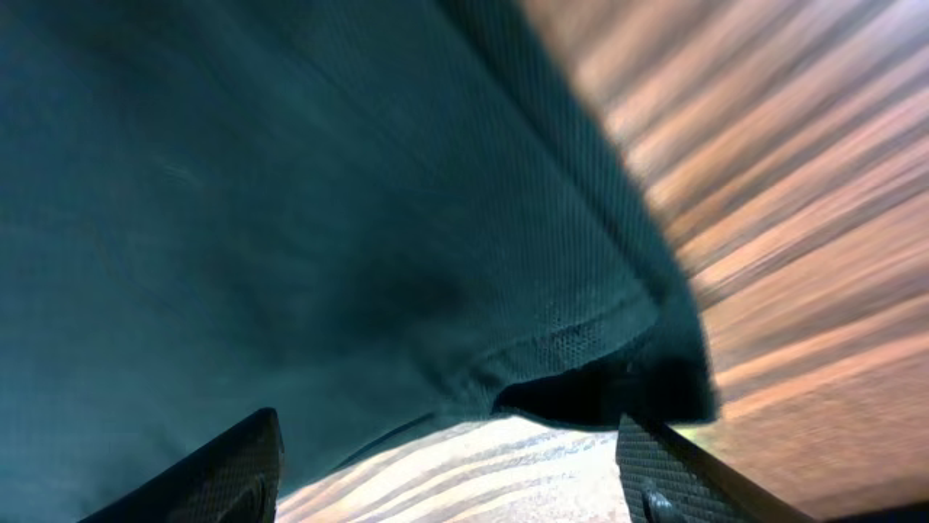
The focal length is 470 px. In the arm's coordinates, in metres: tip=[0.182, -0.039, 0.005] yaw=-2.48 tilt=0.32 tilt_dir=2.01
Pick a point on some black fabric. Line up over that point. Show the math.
Black fabric: pixel (330, 234)
Where the gripper would land: (465, 357)
Offset right in the image ≈ -0.026 m
Offset up in the image ≈ 0.034 m
Image right, in the arm's axes = (cos(yaw), sin(yaw)) = (cos(-2.48), sin(-2.48)) = (-0.789, -0.614)
Image up, in the arm's axes = (-sin(yaw), cos(yaw)) = (0.614, -0.789)
Move = offset right × image right + offset up × image up = -0.026 × (-0.789, -0.614) + 0.034 × (0.614, -0.789) = (0.041, -0.011) m
Goal = tip + move = (0.182, -0.039) + (0.041, -0.011) = (0.223, -0.050) m
Length of the move = √(0.041² + (-0.011)²) = 0.042 m
Already lined up (within 0.02 m)? 0.042 ≥ 0.02, so no
